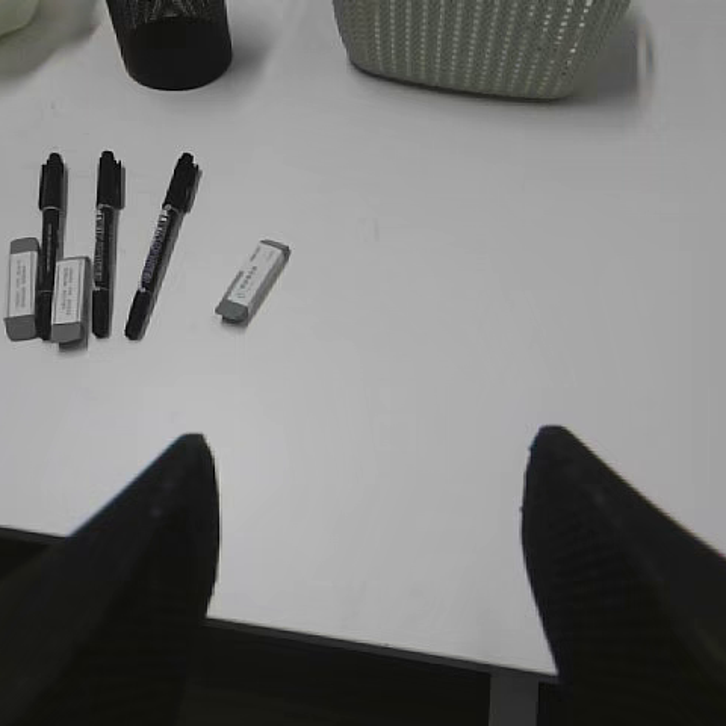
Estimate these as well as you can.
### If the pens at (102, 244) is tapped gently on its left side as the camera sees it, so it shifts a bit, are the erasers at (254, 282) and the pens at (102, 244) closer together or further apart afterwards?
closer together

### Is the pen holder at (171, 37) less or more of a hazard to an arm working on the right side of the view than to one on the left?
less

### Would the centre of the photo get closer to the pen holder at (171, 37) if the pen holder at (171, 37) were nudged slightly leftward?
no

